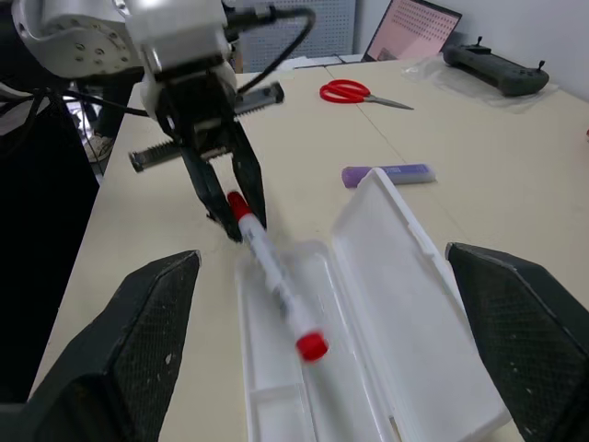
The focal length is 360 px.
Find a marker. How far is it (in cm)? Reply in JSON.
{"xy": [311, 344], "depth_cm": 20.9}
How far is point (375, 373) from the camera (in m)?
0.263
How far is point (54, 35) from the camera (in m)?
0.245
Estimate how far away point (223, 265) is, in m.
0.346
